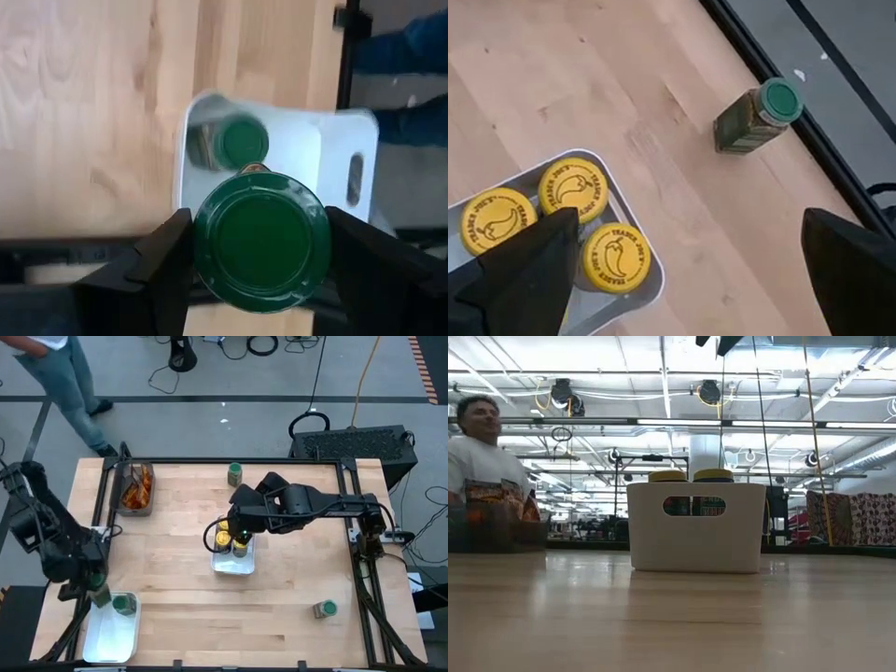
Q: Is the distance from the camera to the yellow-lidded jars at pixel (574,185) smaller than the distance from the camera to pixel (550,59)?
Options: Yes | No
A: Yes
Q: Pixel (631,179) or pixel (824,105), farther from camera?
Options: pixel (631,179) | pixel (824,105)
A: pixel (824,105)
Q: Estimate the camera's range to pixel (639,151).
Options: 65.2 centimetres | 44.1 centimetres
A: 44.1 centimetres
Q: The yellow-lidded jars at pixel (574,185) and pixel (892,119): distance?
Options: 104.4 centimetres | 61.7 centimetres | 36.5 centimetres | 176.8 centimetres
A: 176.8 centimetres
Q: For this image, determine the depth of pixel (468,177).
Options: 112.1 centimetres | 77.9 centimetres | 37.6 centimetres | 54.2 centimetres
A: 37.6 centimetres
Q: If I'm looking through this camera, how far away is pixel (892,119)?
Options: 121.6 centimetres | 174.7 centimetres
A: 174.7 centimetres
Q: Tell me the distance from the viewpoint to pixel (701,291).
Options: 19.9 centimetres | 9.3 centimetres | 42.4 centimetres | 4.4 centimetres
A: 42.4 centimetres
Q: Pixel (631,179) and pixel (468,177): distance?
Options: 15.6 centimetres | 25.0 centimetres | 9.7 centimetres
A: 15.6 centimetres
